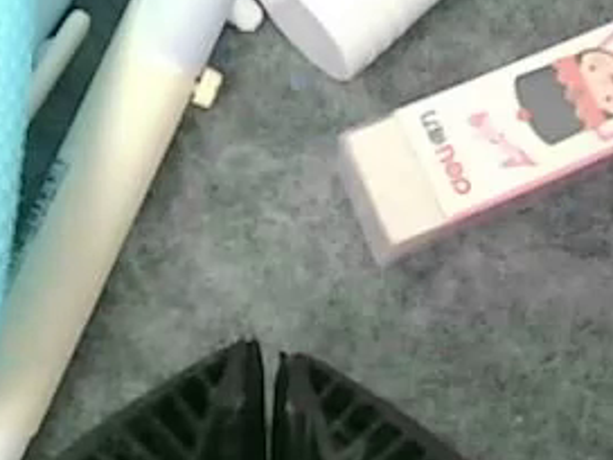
Q1. Distance between the pink rectangular eraser @ (564, 116) and the spot at pixel (64, 7) please
(in cm)
A1. 6.8

Q2. For this image, determine the depth of the spot at pixel (3, 107). (in cm)
A2. 11.2

Q3. What's the as-the-crow-flies distance from the spot at pixel (201, 449) to the spot at pixel (3, 107)? (in cm)
A3. 4.3

Q4. is the spot at pixel (485, 28) closer than 30 centimeters to the camera
A4. yep

Q5. Range to the pink rectangular eraser @ (564, 116)? (in cm)
A5. 12.6

Q6. So how far away from us is the spot at pixel (201, 449) in this picture? (in cm)
A6. 10.8

